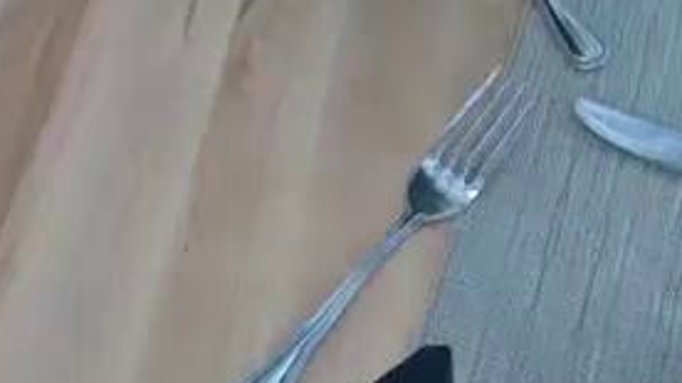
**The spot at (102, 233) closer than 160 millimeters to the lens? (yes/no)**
no

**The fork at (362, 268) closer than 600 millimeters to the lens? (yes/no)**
yes

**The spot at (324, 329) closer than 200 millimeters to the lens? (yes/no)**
no

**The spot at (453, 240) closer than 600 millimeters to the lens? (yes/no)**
yes

